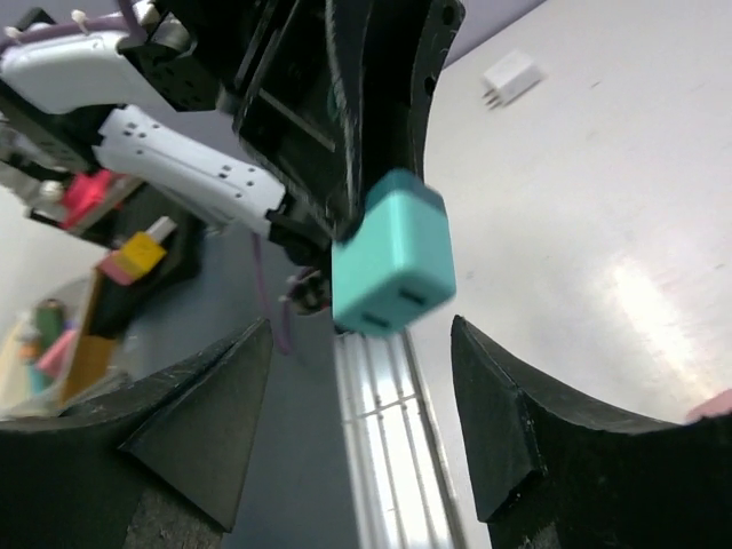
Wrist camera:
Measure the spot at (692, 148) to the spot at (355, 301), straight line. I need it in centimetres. 44.7
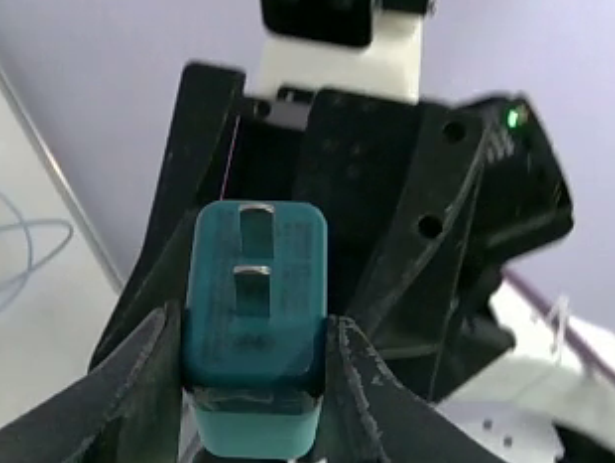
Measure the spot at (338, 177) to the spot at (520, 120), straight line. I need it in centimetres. 11.6
